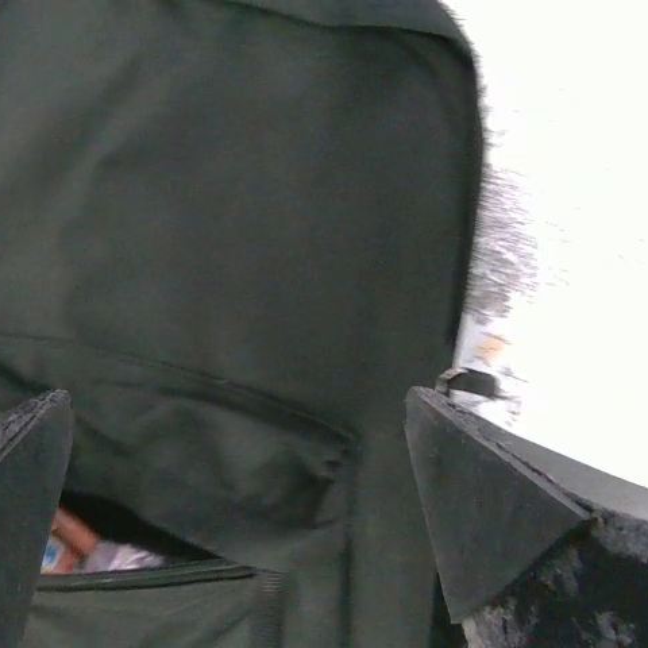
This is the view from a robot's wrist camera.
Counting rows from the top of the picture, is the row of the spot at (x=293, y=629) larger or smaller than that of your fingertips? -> The row number is larger for the spot at (x=293, y=629).
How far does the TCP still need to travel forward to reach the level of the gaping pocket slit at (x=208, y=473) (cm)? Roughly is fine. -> The gaping pocket slit at (x=208, y=473) is 3 cm ahead.
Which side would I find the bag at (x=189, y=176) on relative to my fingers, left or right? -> Easy: left.
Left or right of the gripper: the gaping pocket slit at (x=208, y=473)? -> Left, no doubt.
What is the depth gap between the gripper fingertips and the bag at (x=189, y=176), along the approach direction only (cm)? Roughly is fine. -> Approximately 14 cm.
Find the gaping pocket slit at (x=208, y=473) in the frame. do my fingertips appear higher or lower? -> The fingertips are higher in the frame.
